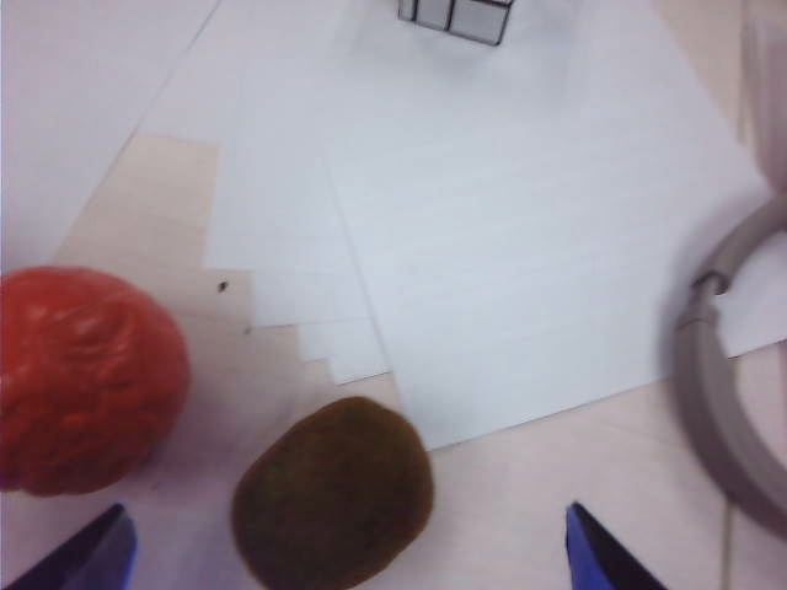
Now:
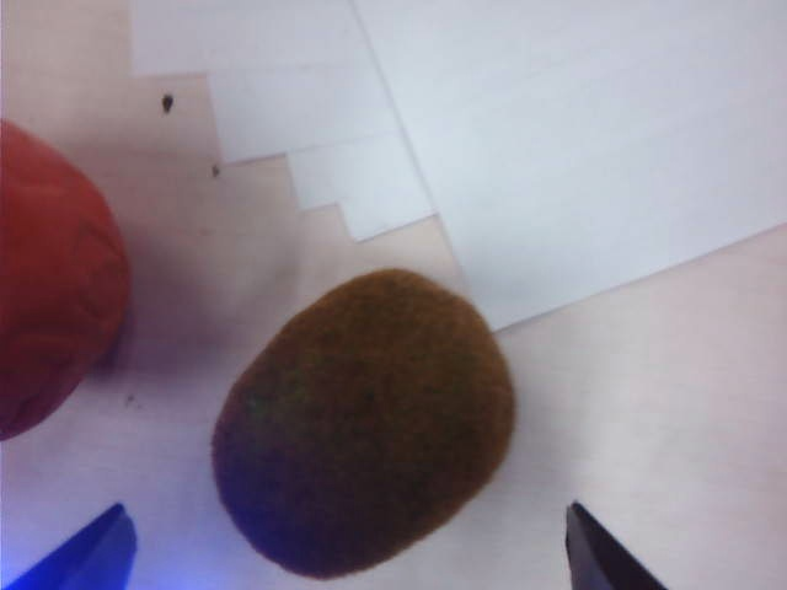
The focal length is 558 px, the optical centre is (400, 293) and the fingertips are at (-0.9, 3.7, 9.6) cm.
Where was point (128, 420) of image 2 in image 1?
[152, 504]
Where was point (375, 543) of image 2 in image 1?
[341, 568]
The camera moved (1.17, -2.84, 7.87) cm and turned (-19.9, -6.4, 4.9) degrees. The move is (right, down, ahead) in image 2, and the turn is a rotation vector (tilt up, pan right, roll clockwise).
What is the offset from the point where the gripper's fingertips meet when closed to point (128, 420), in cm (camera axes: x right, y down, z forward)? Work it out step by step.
Match in image 1: (152, 504)
Lens distortion: small
Without the rotation = (152, 504) rotated by (19.9, 6.4, -4.9) degrees = (247, 312)
Disparity in x = 247 - 128 = 119 px
Pixels from centre = 247 - 400 = -153 px
Depth = (focal length * move right - pixels from centre * move ahead) / disparity = (558 * 1.17 - (-153) * 7.87) / 119 = (652.86 - (-1204.11)) / 119 = 1856.97 / 119 = 15.6 cm
Right of the camera = (x - centre x) * depth / focal length = (128 - 400) * 15.6 / 558 = -7.6 cm
Down from the camera = (y - centre y) * depth / focal length = (420 - 293) * 15.6 / 558 = 3.6 cm
Offset = (right, down, depth) - fingertips = (-7.6, 3.6, 15.6) - (-0.9, 3.7, 9.6) = (-6.7, -0.1, 6.0) cm
Between the fingers? no
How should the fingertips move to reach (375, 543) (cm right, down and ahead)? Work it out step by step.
Match in image 1: (341, 568)
Lens distortion: small
Without the rotation = (341, 568) rotated by (19.9, 6.4, -4.9) degrees = (420, 355)
Disparity in y = 355 - 543 = -188 px
Pixels from centre = 355 - 293 = 62 px
Depth = (focal length * move down - pixels from centre * move ahead) / disparity = (558 * (-2.84) - 62 * 7.87) / (-188) = (-1584.72 - 487.94) / (-188) = -2072.66 / (-188) = 11.0 cm
Right of the camera = (x - centre x) * depth / focal length = (375 - 400) * 11.0 / 558 = -0.5 cm
Down from the camera = (y - centre y) * depth / focal length = (543 - 293) * 11.0 / 558 = 4.9 cm
Offset = (right, down, depth) - fingertips = (-0.5, 4.9, 11.0) - (-0.9, 3.7, 9.6) = (0.4, 1.2, 1.4) cm
Between the fingers? maybe
